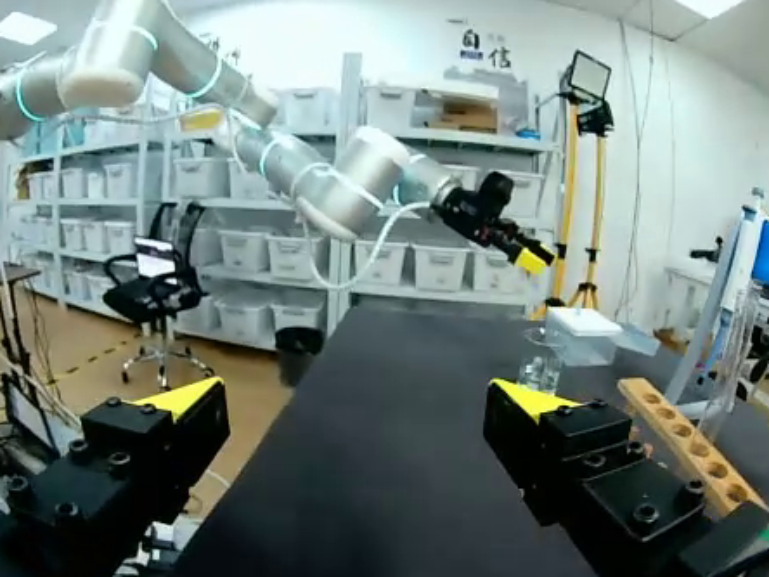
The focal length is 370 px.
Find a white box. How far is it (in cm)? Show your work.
Pixel: (442, 262)
Endpoints: (416, 266), (463, 269)
Size in the image = sqrt((463 - 416)**2 + (269 - 266)**2) = 47 px
Physical size ~ 24.4 cm
Distance from the camera = focal length * physical size / size in the image = 370 * 24.4 / 47 = 192.1 cm
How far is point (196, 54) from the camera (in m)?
0.49
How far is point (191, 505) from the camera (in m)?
0.94
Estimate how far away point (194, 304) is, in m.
1.75
